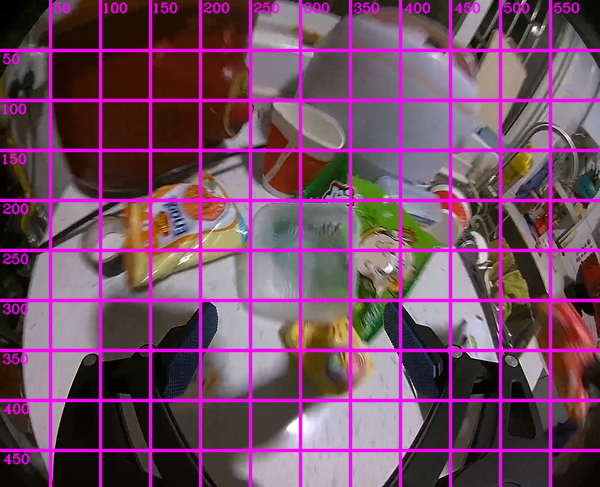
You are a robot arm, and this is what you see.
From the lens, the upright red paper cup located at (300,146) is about 7 in away.
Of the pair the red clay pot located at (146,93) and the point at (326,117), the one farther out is the point at (326,117).
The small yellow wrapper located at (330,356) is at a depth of 5 in.
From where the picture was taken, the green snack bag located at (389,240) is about 6 in away.
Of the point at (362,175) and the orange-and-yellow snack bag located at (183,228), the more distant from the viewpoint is the point at (362,175).
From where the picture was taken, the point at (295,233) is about 6 in away.
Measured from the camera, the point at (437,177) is 17 in away.
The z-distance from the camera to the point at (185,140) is 6 in.
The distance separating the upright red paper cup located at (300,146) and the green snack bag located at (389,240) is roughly 4 in.
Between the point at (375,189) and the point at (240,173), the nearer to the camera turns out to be the point at (375,189).
